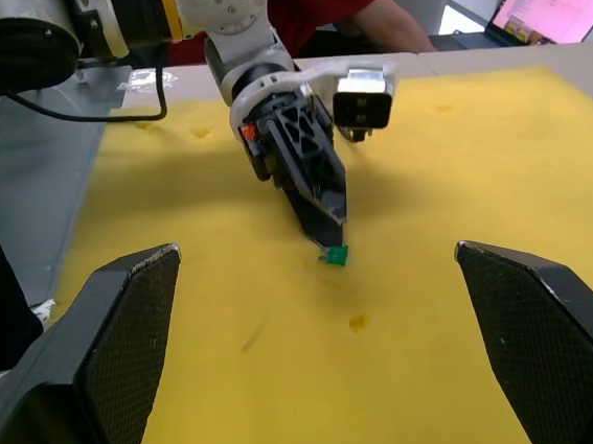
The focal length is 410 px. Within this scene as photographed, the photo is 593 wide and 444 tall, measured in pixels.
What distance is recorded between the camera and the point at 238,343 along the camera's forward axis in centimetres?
23.4

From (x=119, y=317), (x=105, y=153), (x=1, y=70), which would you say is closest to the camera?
(x=119, y=317)

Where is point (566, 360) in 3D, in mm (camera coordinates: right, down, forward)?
(43, 22, 66)

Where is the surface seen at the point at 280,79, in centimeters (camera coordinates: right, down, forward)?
(-1.1, -9.7, 28.0)

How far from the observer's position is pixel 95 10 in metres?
0.252

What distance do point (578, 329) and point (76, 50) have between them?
0.293 meters

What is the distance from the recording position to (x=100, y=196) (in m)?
0.331

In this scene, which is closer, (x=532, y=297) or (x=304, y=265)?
(x=532, y=297)

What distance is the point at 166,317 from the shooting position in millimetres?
92

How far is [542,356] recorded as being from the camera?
72 millimetres

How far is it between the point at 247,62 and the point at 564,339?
11.08 inches

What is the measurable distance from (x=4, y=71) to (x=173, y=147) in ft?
0.508

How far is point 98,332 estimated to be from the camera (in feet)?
0.200

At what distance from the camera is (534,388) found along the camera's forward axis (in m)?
0.074

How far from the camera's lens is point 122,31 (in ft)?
0.870

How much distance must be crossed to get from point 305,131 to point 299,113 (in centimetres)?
1.2

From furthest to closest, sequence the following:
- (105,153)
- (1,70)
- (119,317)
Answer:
1. (105,153)
2. (1,70)
3. (119,317)

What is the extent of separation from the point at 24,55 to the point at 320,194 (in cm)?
19.7

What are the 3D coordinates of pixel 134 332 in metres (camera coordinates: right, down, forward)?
(-0.029, 0.020, 0.071)

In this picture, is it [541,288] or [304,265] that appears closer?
[541,288]

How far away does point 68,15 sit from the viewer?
24.6cm

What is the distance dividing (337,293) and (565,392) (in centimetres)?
19.7

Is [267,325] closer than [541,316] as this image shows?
No
